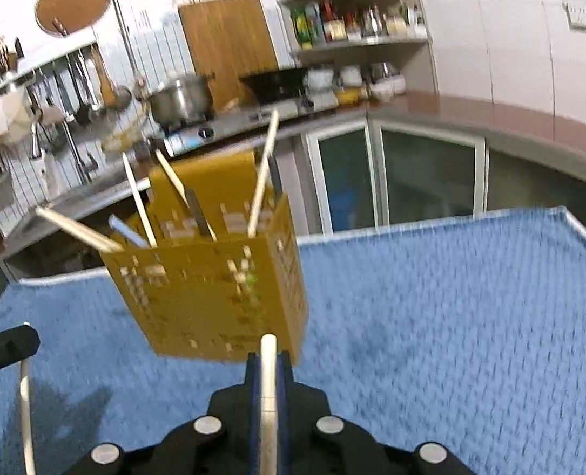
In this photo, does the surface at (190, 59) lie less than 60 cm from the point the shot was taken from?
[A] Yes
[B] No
B
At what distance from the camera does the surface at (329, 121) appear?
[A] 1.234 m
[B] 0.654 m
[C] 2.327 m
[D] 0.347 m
A
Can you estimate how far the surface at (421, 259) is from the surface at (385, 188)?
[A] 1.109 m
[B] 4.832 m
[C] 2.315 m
A
